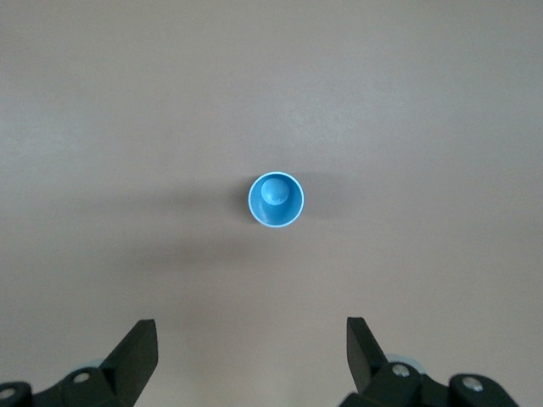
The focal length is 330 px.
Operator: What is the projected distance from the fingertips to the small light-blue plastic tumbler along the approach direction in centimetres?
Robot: 40.5
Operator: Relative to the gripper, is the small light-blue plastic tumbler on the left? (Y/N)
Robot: N
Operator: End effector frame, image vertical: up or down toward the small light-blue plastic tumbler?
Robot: up
